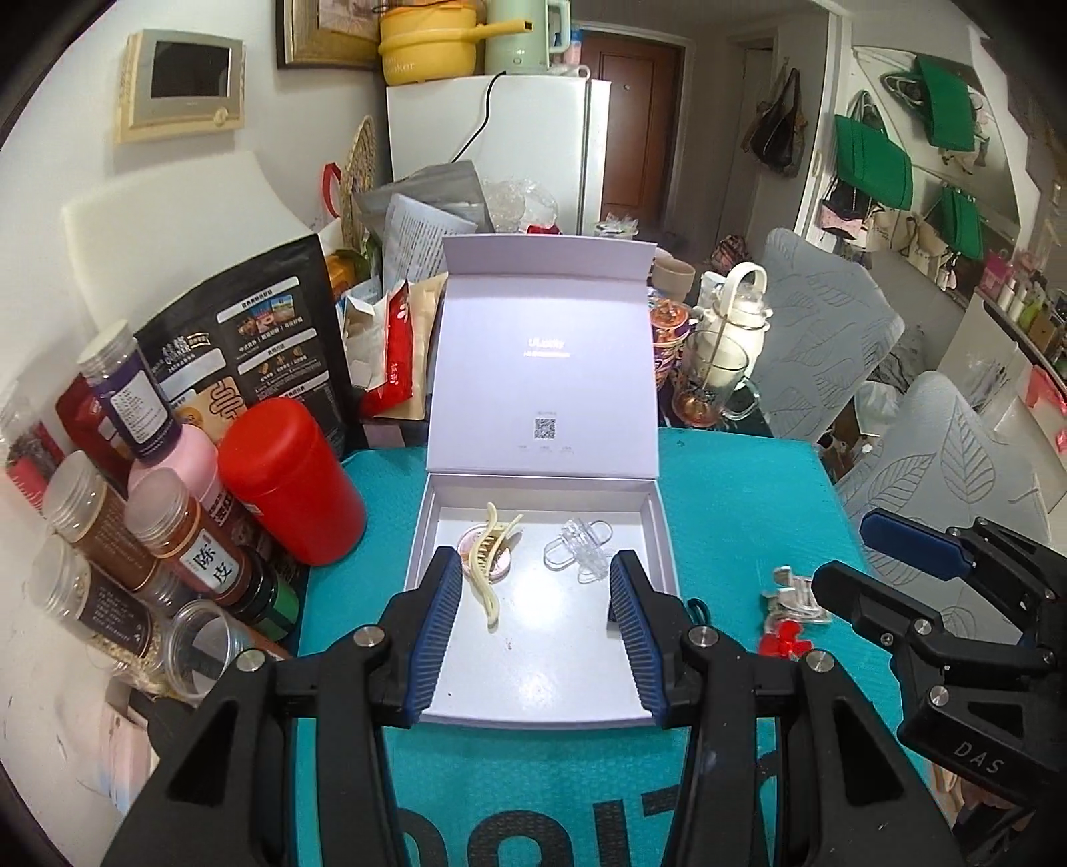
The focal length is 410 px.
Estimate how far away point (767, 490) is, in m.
0.43
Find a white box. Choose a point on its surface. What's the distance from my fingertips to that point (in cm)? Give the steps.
Where the fingertips would meet: at (530, 557), depth ≈ 13.1 cm
White box: at (546, 332), depth ≈ 40.7 cm
Forward = object depth − fingertip depth = 40.7 − 13.1 = 27.6 cm
Right of the fingertips ≈ 1.6 cm
Down from the fingertips ≈ -15.6 cm
Total distance = √(forward² + right² + down²) = √(27.6² + 1.6² + (-15.6)²) = 31.7 cm
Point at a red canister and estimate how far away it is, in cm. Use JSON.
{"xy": [279, 465], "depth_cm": 27.9}
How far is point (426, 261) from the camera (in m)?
0.48
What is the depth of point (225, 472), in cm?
26.9
